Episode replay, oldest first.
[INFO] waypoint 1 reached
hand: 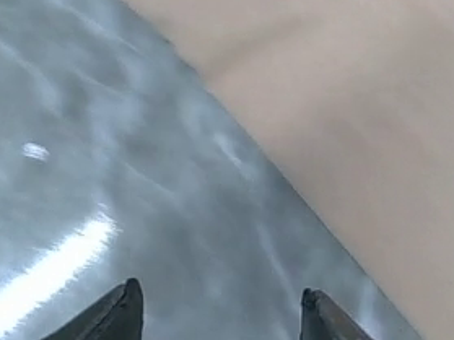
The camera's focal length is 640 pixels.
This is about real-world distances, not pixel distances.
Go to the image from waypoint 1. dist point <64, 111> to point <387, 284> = 17.6 centimeters
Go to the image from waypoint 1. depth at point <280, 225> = 30.7 centimeters
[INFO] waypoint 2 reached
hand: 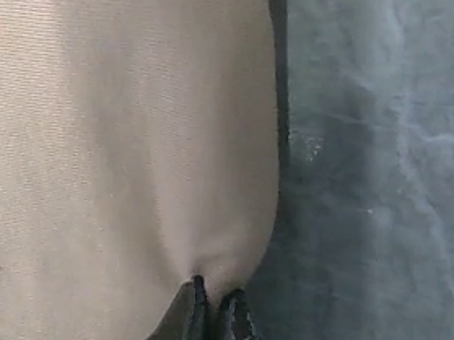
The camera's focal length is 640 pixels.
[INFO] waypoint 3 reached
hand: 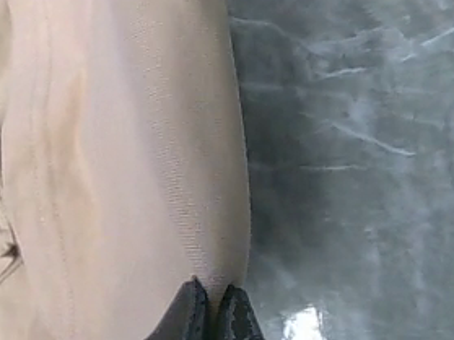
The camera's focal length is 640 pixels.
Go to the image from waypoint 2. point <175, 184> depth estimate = 14.7 centimeters
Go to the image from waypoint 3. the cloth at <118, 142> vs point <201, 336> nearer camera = point <201, 336>
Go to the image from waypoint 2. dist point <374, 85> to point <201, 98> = 3.8 centimeters
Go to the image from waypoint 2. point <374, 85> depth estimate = 13.7 centimeters
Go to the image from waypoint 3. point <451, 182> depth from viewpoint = 26.5 centimeters
